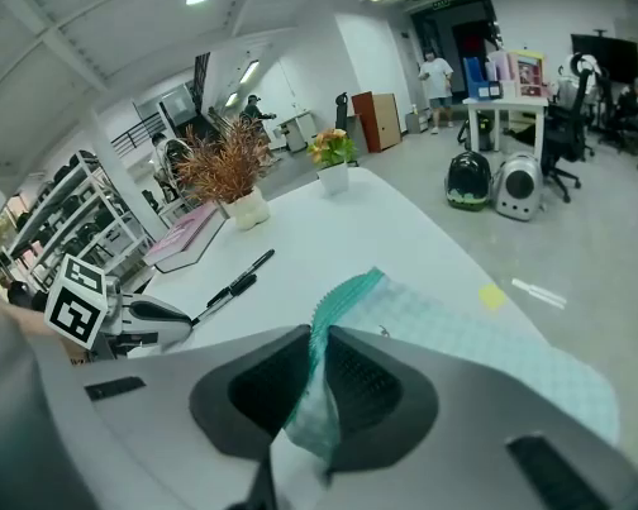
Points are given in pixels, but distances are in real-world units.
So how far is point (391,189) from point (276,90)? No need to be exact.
~482 cm
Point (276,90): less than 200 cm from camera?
no
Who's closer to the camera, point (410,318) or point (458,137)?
point (410,318)
